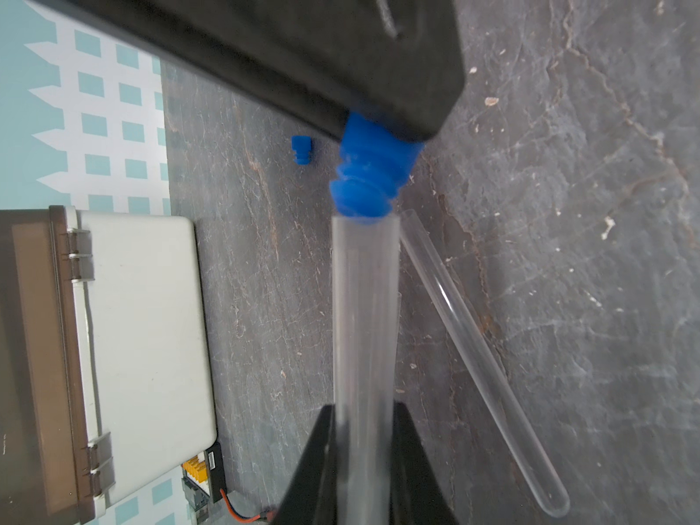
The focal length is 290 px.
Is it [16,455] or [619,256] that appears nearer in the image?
[619,256]

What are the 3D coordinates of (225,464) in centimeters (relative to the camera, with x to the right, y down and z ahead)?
(-17.3, 26.5, 42.6)

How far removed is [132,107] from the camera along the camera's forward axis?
52.7cm

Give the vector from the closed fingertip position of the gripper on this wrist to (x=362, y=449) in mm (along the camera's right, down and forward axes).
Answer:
(-2, -9, -30)

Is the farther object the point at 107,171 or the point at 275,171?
the point at 107,171

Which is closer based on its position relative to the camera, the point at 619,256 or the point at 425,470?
the point at 425,470

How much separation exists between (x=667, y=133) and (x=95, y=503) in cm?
52.2

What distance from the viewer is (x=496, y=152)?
0.457ft

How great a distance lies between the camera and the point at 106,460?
0.337 m

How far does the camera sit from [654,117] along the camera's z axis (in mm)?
100

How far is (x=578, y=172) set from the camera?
0.117 meters

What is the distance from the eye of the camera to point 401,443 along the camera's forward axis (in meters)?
0.068

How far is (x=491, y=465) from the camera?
15.4 centimetres

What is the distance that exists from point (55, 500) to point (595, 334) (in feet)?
1.620

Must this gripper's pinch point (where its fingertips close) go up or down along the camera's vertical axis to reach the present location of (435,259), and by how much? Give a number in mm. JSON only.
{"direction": "up", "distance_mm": 50}

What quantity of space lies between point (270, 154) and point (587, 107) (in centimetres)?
24.6

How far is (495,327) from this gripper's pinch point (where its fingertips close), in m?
0.088

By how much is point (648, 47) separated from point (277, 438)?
375 mm

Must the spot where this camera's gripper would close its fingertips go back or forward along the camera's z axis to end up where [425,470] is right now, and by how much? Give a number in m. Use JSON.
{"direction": "back", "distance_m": 0.036}

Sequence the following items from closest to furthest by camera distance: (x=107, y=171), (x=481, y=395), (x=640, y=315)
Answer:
(x=640, y=315)
(x=481, y=395)
(x=107, y=171)

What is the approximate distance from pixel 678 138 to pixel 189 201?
1.670ft

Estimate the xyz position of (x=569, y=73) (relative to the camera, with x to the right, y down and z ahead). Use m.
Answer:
(0.092, -0.074, 0.116)

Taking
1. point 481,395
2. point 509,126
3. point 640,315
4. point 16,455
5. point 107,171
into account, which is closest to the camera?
point 640,315

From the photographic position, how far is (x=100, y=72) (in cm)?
50.0

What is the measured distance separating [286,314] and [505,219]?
0.208 m

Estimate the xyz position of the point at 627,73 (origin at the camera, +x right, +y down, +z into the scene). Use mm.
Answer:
(105, -67, 104)

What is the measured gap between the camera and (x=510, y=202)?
137mm
